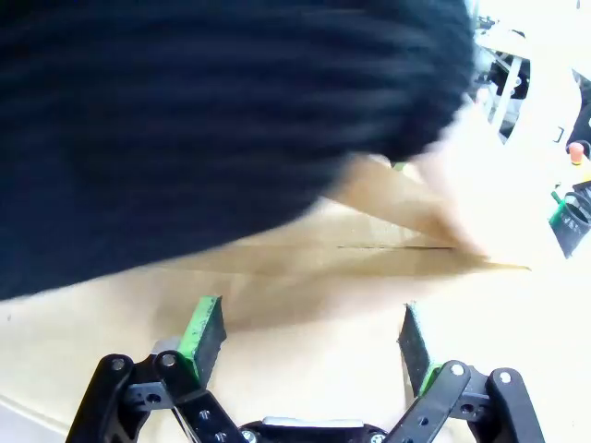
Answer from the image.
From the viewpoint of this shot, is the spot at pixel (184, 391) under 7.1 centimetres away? no
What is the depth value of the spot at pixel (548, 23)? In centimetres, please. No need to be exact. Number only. 37
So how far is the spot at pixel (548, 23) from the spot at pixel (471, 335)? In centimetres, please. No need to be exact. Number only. 53
